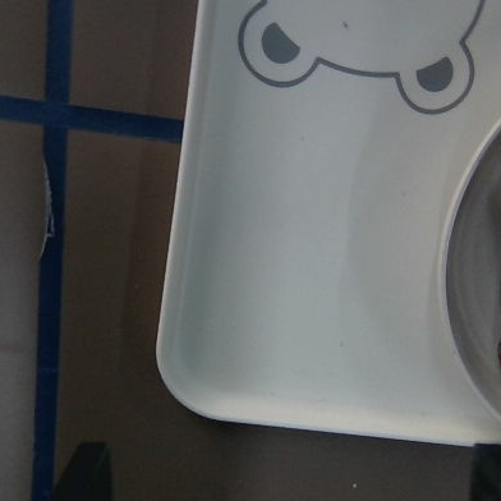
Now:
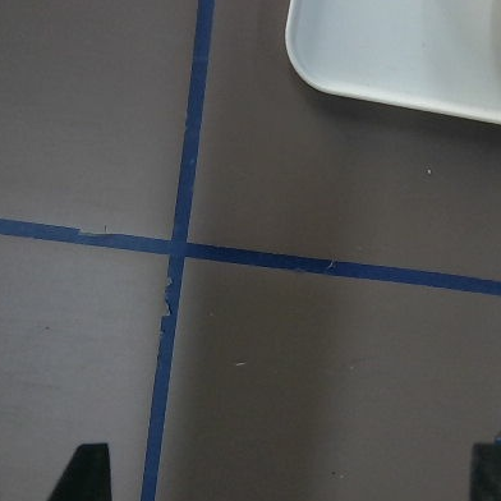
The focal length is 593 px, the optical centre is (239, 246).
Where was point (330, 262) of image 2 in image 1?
out of view
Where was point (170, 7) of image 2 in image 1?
[0, 312]
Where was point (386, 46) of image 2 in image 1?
[293, 348]
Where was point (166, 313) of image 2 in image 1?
out of view
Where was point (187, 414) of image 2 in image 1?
out of view
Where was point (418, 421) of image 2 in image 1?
out of view
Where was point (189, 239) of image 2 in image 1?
out of view
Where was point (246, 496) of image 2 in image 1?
out of view
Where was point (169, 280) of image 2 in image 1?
out of view
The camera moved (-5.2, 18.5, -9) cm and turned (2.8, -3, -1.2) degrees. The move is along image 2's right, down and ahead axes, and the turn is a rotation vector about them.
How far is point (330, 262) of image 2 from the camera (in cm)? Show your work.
Same point in image 1: out of view, so can't triangulate
Depth by eye ≈ 38.8 cm
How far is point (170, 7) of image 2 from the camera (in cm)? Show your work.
Same point in image 1: (0, 312)
Lens distortion: small
With the camera's turn undone = (0, 312) rotated by (-2.8, 3, 1.2) degrees = (32, 335)
Disparity in y = 335 - 7 = 328 px
Pixels from centre = 335 - 246 = 89 px
Depth = (focal length * move down - pixels from centre * move ahead) / disparity = (593 * 18.5 - 89 * (-9)) / 328 = (10970.5 - (-801)) / 328 = 11771.5 / 328 = 35.9 cm
